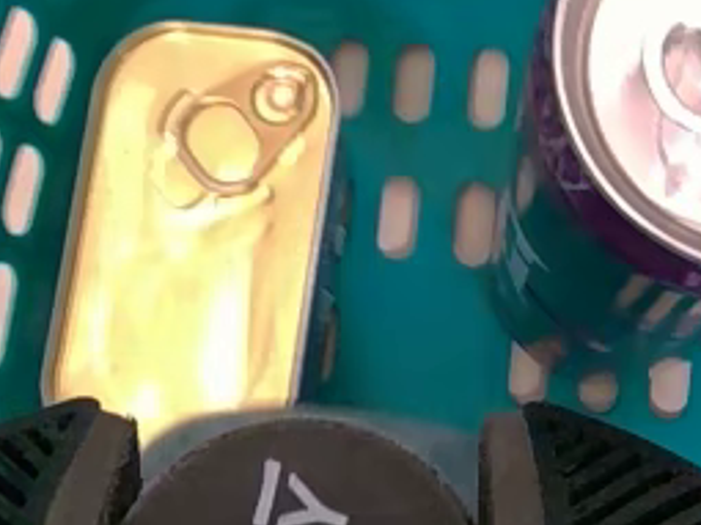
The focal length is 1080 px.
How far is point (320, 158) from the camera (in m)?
0.239
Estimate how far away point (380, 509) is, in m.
0.106
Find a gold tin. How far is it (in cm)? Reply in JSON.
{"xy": [204, 240], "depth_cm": 23.7}
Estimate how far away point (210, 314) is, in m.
0.235
